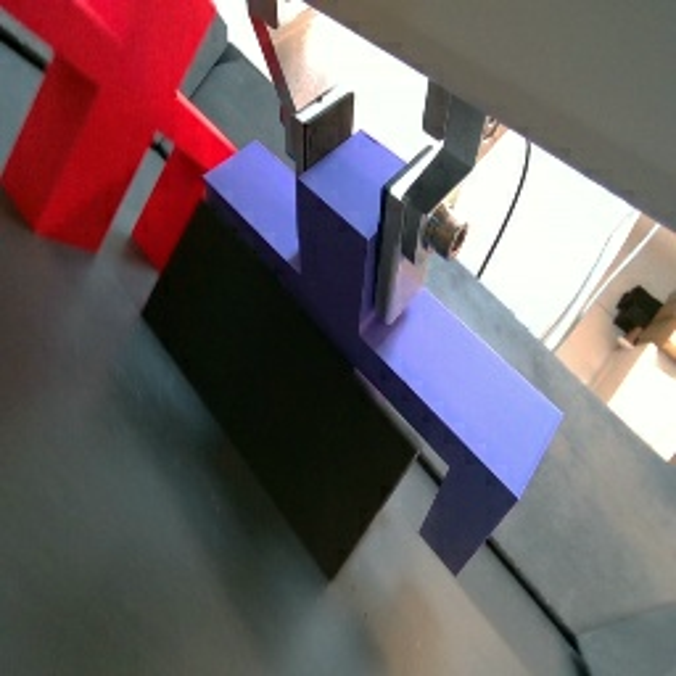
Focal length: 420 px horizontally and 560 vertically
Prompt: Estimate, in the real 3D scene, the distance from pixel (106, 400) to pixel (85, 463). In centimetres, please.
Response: 2.6 cm

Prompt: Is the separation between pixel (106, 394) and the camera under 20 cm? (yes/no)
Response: yes

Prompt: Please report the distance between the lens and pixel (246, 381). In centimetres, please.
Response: 16.5 cm

